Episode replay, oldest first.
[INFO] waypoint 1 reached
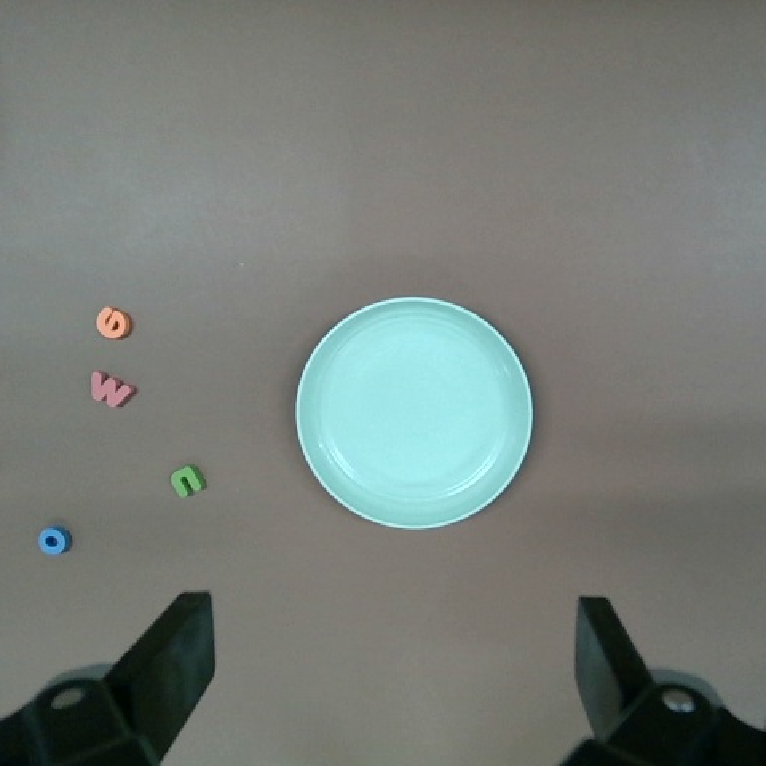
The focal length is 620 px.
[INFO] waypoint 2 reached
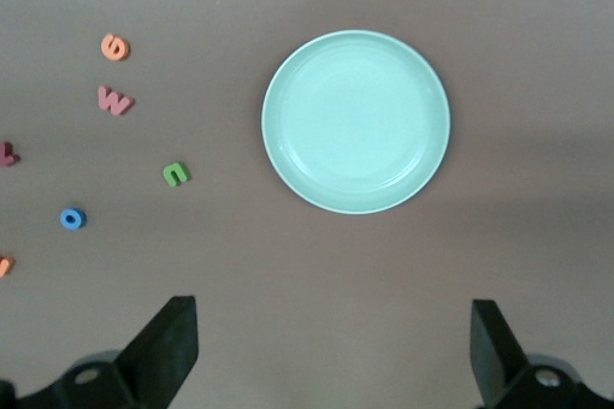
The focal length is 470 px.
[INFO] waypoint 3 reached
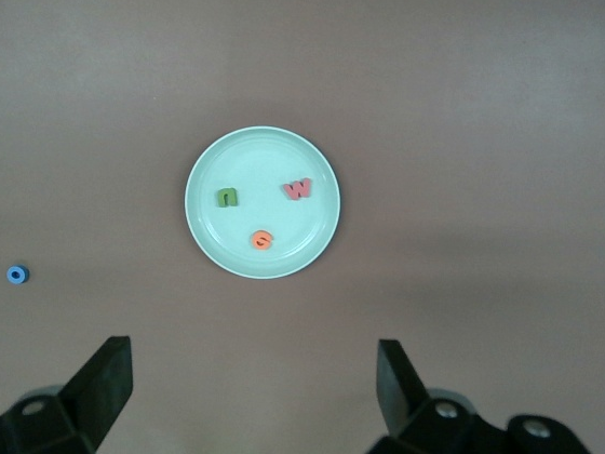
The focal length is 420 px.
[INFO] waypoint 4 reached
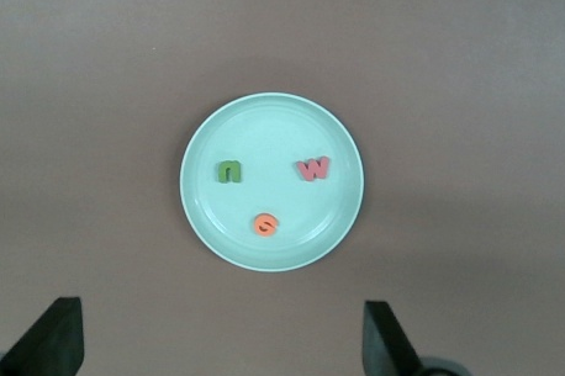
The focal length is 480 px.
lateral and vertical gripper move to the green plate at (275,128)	right 1.3 inches, then up 1.1 inches
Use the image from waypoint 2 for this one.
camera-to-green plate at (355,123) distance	20.2 inches
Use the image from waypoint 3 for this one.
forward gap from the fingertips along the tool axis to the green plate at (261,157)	15.4 inches
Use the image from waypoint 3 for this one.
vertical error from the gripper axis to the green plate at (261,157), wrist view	up 2.6 inches
